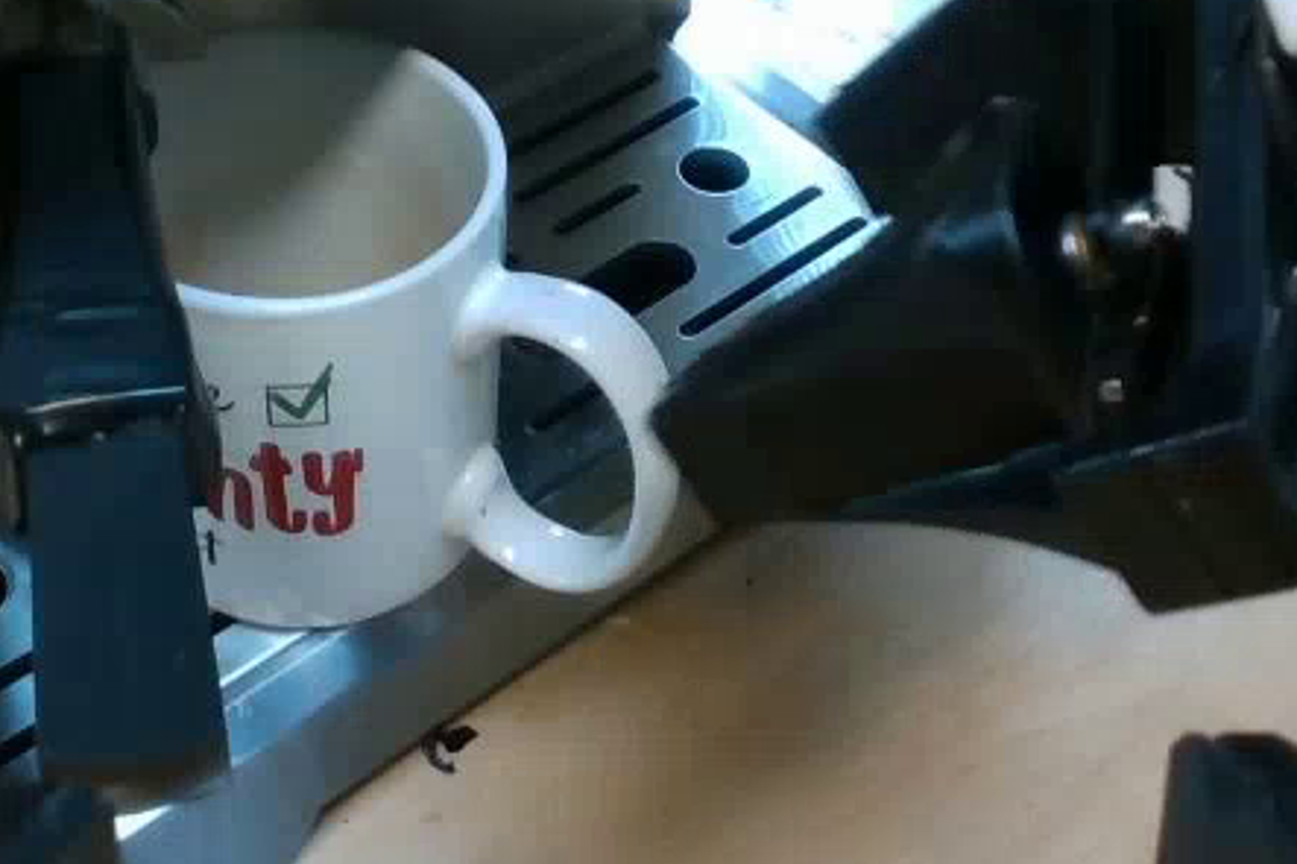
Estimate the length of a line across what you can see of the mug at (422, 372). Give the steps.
True size ≈ 11.0 cm
Edge pixels: (381, 49), (448, 575)
Size in pixels = √((448 - 381)² + (575 - 49)²) = 530 px
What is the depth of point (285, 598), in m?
0.363
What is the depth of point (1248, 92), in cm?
17.9
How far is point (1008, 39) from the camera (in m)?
0.231
